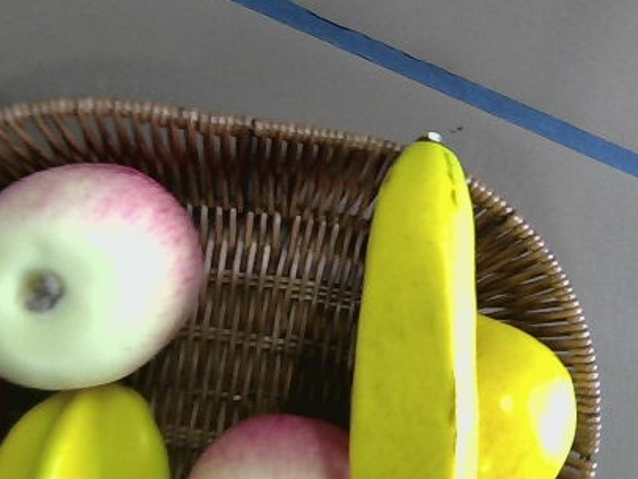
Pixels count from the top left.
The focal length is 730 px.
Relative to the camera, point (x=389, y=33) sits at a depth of 12.5 inches.
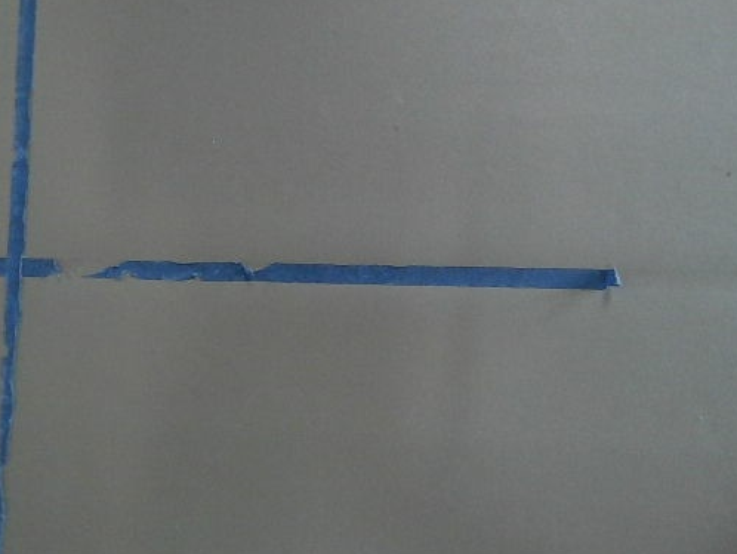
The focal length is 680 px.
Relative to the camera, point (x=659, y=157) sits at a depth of 13.1 inches.
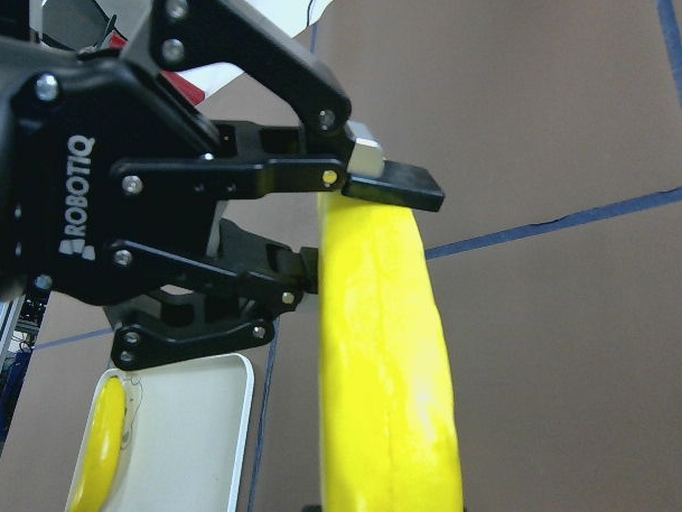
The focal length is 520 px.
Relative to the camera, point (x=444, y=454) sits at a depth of 4.4 inches.
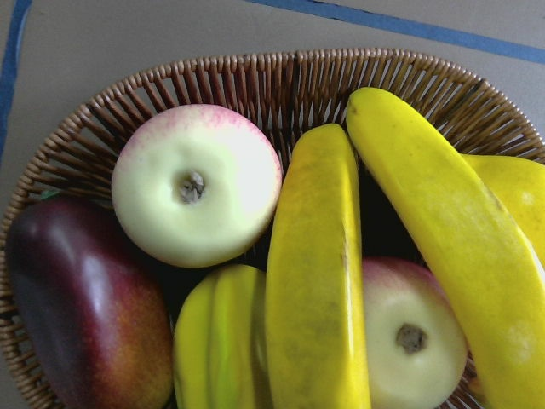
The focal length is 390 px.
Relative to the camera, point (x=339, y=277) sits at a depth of 6.1 inches.
